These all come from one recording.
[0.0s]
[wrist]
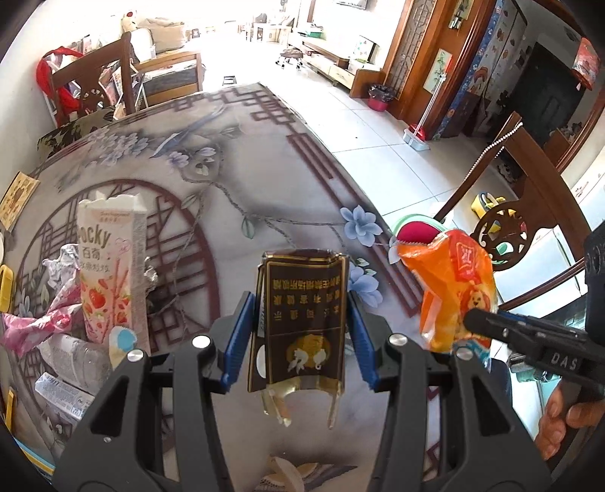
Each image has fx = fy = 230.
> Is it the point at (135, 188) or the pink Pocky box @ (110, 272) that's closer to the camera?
pink Pocky box @ (110, 272)
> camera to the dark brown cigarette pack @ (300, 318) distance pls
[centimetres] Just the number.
10.3
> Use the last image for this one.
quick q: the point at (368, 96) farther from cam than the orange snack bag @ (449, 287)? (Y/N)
Y.
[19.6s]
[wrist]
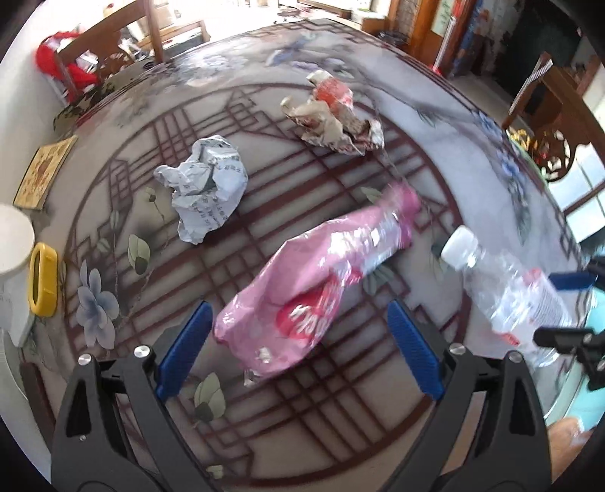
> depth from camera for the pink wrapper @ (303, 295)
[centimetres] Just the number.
13.1
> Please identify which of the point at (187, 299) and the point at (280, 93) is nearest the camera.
point at (187, 299)
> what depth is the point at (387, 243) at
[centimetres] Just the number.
14.6
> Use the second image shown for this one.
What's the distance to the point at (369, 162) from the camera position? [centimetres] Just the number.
20.6
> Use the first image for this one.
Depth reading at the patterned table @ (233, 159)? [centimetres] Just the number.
34.6
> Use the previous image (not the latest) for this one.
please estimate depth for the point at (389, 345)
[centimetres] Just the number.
7.3
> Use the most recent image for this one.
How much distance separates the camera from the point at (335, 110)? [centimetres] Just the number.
17.7
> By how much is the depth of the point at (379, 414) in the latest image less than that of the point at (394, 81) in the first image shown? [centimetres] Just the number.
177.8
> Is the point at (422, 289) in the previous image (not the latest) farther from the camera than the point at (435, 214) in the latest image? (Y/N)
Y.
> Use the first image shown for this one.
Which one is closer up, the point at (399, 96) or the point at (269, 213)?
point at (269, 213)
